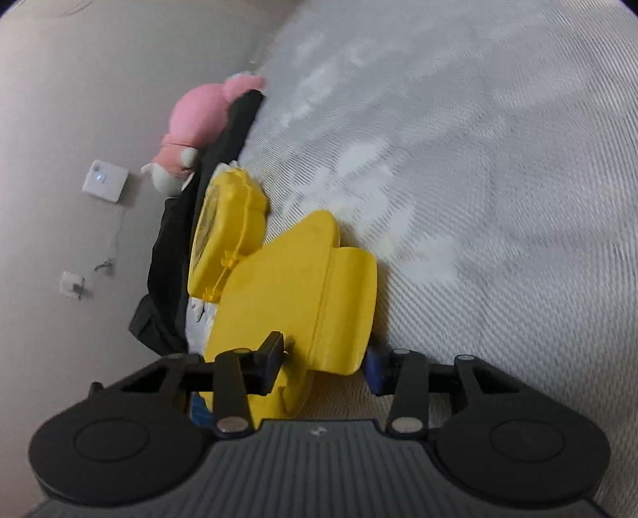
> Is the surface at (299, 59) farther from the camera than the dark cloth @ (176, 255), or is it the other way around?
dark cloth @ (176, 255)
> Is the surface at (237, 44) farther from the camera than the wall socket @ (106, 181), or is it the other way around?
surface at (237, 44)
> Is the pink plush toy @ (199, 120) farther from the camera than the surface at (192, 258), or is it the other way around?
pink plush toy @ (199, 120)
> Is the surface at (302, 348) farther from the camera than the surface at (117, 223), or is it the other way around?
surface at (117, 223)
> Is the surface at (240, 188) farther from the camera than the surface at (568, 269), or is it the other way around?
surface at (240, 188)
